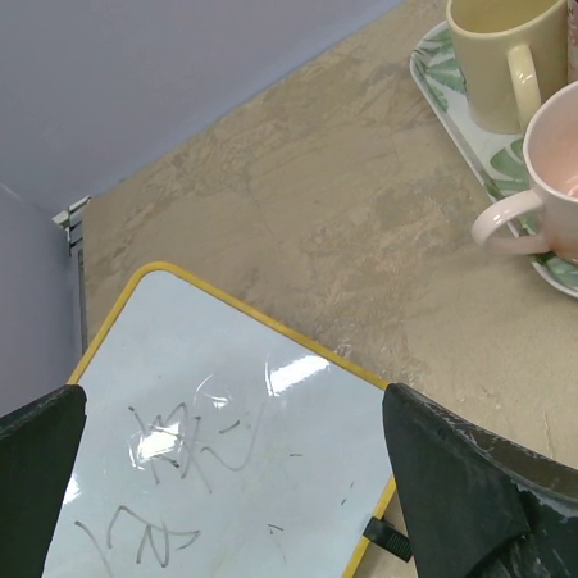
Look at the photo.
The approach depth from the fingertips to the yellow cup @ (508, 44) is about 258 mm.
Centering the tool tip on the yellow cup @ (508, 44) calls for a sideways translation of 169 mm to the right.
